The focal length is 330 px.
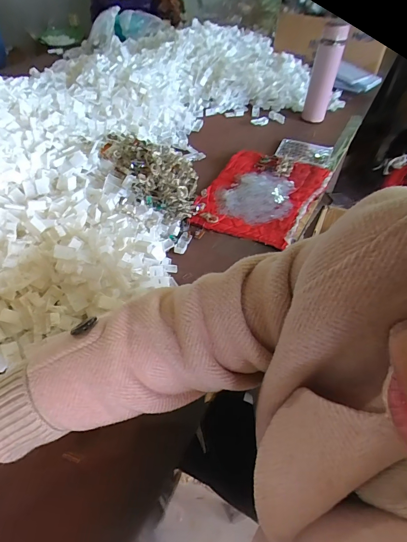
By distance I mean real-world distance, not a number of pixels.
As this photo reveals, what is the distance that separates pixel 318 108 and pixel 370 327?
0.92 meters

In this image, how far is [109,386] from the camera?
284mm

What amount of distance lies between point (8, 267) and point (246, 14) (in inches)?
49.67

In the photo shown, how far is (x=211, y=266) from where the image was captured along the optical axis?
0.59 m

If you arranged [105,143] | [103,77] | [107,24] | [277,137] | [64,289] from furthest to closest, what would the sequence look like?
1. [107,24]
2. [277,137]
3. [103,77]
4. [105,143]
5. [64,289]

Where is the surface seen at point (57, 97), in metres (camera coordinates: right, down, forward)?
(-0.321, -0.381, 0.730)

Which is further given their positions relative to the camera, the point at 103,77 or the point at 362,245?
the point at 103,77

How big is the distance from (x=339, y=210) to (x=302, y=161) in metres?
0.33

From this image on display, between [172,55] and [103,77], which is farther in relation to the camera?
[172,55]

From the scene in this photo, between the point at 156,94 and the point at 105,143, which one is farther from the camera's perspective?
the point at 156,94

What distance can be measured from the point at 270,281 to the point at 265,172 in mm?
569

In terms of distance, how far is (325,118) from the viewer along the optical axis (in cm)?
100.4

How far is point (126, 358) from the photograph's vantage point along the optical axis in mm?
289

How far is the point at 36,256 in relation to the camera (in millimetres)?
463

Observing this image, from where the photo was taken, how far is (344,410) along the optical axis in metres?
0.20

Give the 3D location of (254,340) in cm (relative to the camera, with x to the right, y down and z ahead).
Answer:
(3.9, 5.4, 25.9)

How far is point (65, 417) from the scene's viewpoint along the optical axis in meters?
0.29

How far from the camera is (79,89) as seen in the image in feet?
2.63

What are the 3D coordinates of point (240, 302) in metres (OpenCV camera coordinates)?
(0.031, 0.026, 0.273)

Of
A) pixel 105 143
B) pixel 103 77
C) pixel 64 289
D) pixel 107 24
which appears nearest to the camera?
pixel 64 289

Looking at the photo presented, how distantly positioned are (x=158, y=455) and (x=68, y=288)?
0.25m

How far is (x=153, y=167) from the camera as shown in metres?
0.59

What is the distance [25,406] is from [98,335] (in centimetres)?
8.4
